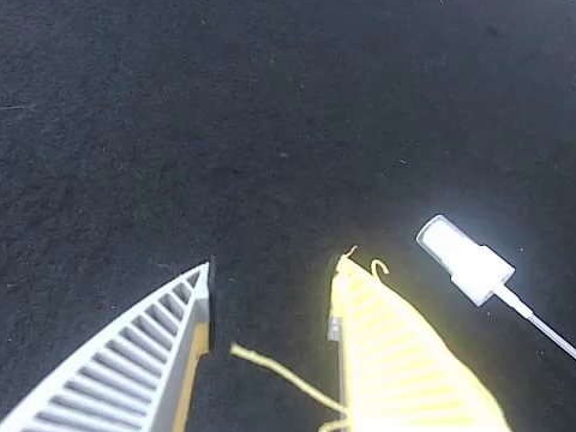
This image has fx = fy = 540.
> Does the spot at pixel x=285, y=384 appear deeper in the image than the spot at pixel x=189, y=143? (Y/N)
N
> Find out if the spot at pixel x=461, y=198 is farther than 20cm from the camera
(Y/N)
Y
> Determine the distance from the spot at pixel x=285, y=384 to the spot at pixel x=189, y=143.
Approx. 13cm
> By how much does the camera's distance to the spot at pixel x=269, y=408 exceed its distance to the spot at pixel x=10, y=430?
Approx. 13cm
